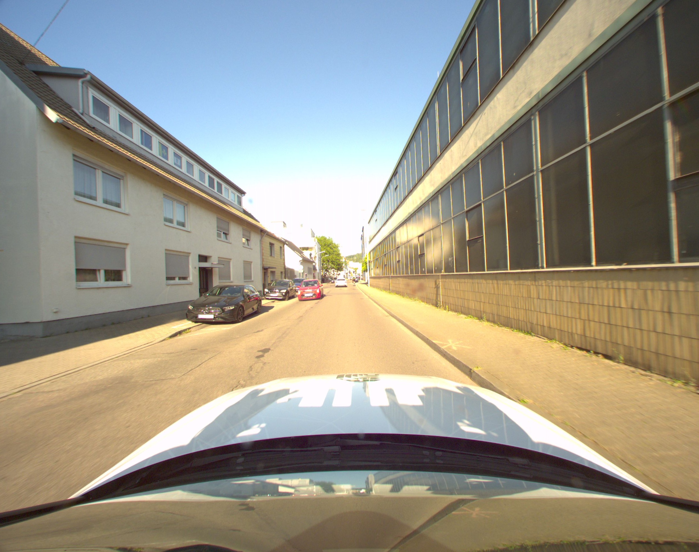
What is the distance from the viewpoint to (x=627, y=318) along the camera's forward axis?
3.54m

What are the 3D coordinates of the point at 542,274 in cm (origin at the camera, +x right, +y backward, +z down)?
(361, -501, 0)

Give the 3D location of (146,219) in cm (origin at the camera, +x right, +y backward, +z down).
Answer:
(-880, -1108, -229)

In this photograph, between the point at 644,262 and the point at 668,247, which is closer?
the point at 668,247

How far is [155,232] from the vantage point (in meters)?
11.5

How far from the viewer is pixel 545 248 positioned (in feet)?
16.8

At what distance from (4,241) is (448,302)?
13.6 meters

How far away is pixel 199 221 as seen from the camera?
1495 centimetres

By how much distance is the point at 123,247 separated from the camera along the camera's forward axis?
10069 mm

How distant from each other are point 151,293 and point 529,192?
13.9m

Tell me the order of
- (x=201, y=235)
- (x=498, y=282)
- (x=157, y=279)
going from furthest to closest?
(x=201, y=235) > (x=157, y=279) > (x=498, y=282)

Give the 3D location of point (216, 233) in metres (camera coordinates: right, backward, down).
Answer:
(-8.89, -16.88, -2.64)

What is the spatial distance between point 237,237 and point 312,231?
43605mm

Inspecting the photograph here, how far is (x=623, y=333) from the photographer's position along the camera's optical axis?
3.60 m

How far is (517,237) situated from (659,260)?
2706mm

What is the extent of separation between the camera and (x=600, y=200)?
13.0 ft

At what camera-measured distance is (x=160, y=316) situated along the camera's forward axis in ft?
36.0

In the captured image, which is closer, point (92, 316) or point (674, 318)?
point (674, 318)

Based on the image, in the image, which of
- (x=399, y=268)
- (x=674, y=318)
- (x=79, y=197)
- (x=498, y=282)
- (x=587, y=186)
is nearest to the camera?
(x=674, y=318)

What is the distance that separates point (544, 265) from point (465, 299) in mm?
3202

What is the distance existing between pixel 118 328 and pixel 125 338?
1.86 m

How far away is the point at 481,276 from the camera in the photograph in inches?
281

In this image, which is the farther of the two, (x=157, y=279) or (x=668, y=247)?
(x=157, y=279)
